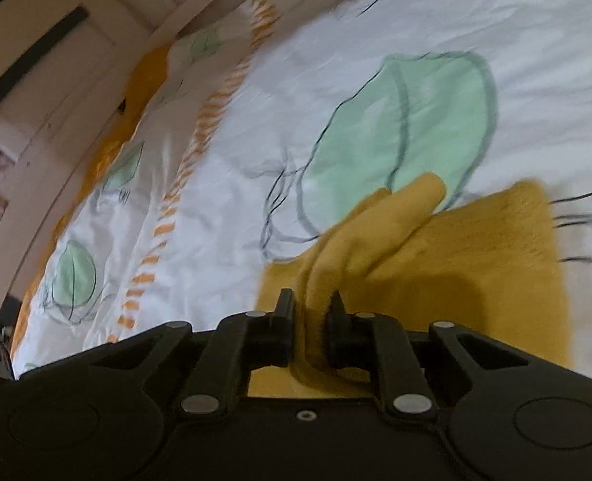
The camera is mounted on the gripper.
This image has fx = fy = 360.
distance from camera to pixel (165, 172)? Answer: Depth: 69.4 cm.
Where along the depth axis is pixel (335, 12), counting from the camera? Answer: It's roughly 62.5 cm from the lens.
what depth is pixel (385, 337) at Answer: It's about 8.4 cm away.
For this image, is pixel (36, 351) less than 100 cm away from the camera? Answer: yes
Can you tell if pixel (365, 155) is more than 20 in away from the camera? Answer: no
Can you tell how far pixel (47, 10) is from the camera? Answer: About 78.5 cm from the camera.
